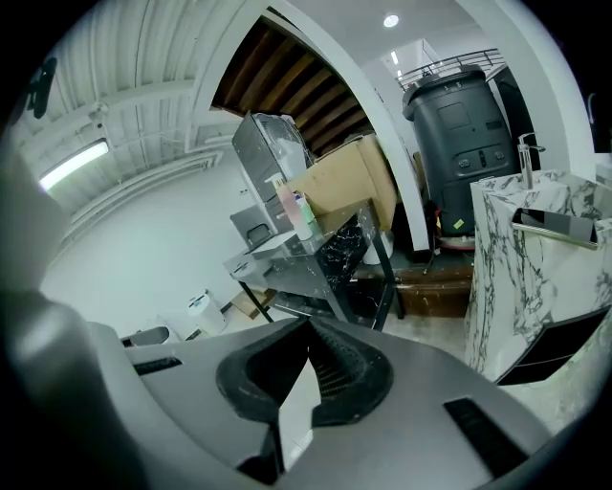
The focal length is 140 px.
Operator: Which one's nearer, the bottle @ (285, 204) or the spot at pixel (298, 181)?
Robot: the bottle @ (285, 204)
Operator: Do you think the spot at pixel (216, 198) or the spot at pixel (364, 170) is closer to the camera?
Robot: the spot at pixel (364, 170)
Operator: More than 44 centimetres between the camera and the spot at pixel (313, 173)? Reply YES or NO.
Robot: YES
Operator: If you stretched a string from the bottle @ (285, 204) straight to the spot at pixel (368, 201), how long would it be?
Robot: around 37.9 centimetres
